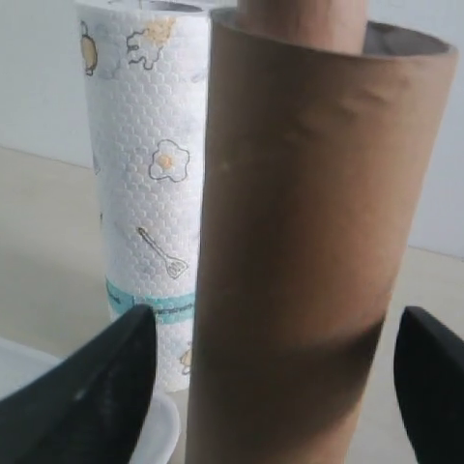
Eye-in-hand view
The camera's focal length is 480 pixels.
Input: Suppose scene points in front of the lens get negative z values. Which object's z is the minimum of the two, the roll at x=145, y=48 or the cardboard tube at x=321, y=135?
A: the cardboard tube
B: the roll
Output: B
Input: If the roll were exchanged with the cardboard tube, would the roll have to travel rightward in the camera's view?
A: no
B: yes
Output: B
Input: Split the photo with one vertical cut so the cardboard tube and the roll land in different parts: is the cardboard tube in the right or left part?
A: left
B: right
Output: B
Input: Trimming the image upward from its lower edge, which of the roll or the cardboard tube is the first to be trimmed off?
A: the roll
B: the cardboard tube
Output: B
